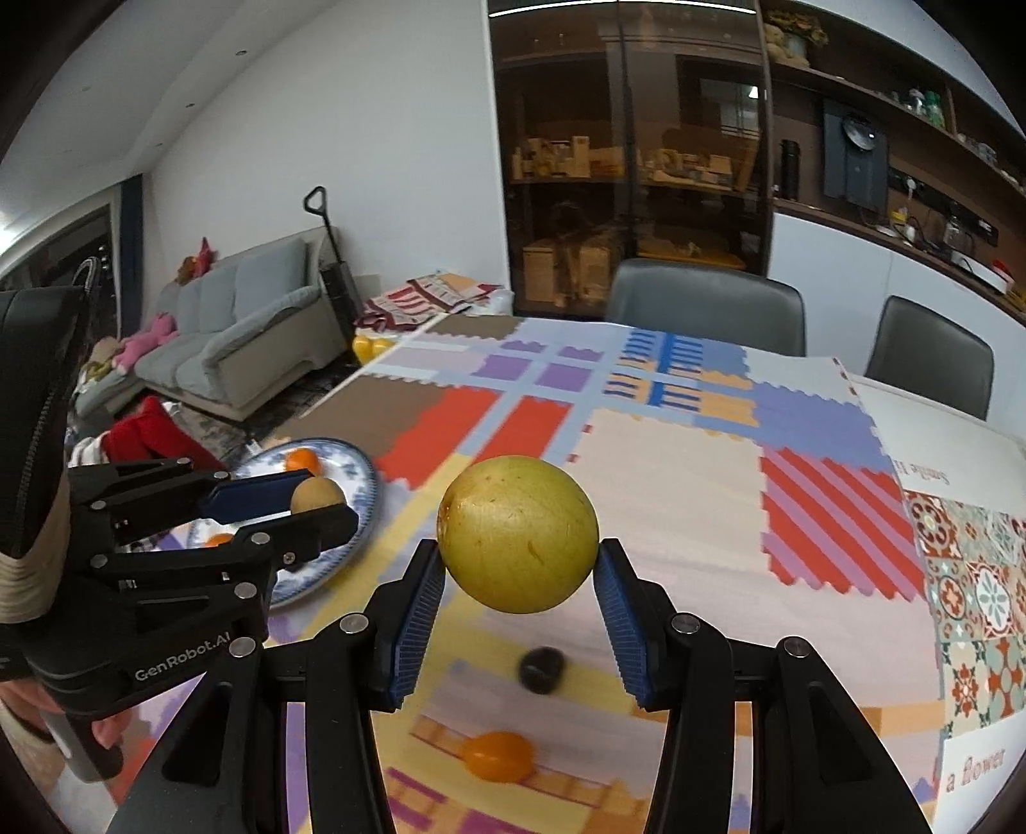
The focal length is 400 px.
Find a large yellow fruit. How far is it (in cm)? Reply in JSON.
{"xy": [518, 528], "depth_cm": 9.8}
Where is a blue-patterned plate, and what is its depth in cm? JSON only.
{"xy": [344, 461], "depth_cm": 37.2}
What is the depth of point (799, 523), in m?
0.279
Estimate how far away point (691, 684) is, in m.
0.057
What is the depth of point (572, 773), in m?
0.160
